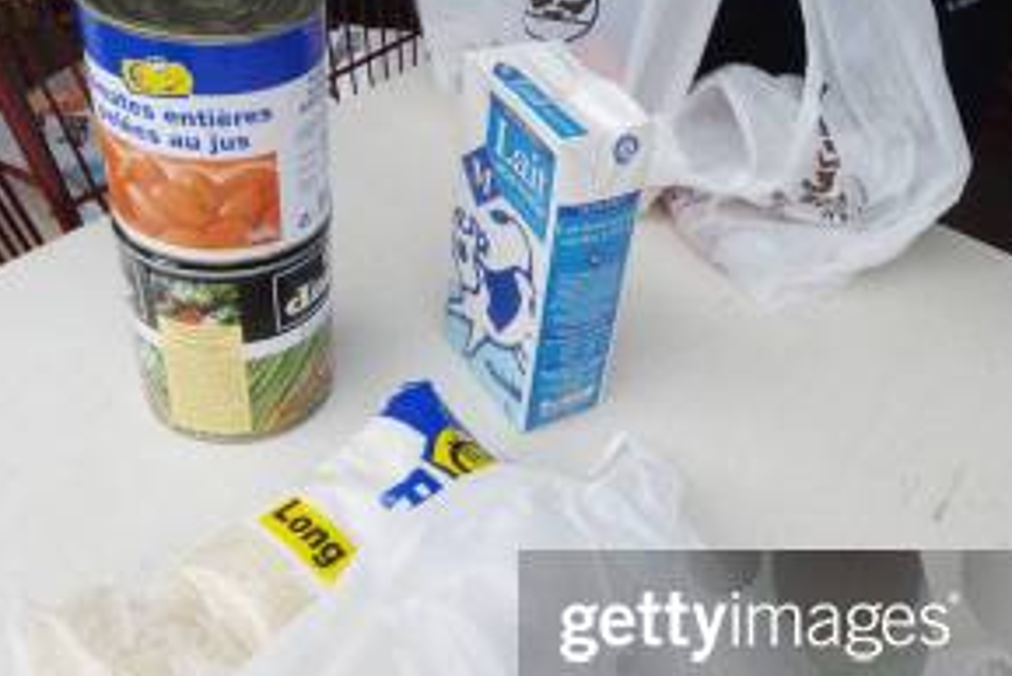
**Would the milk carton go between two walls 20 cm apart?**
Yes

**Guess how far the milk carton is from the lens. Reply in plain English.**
Estimated at 65.1 cm.

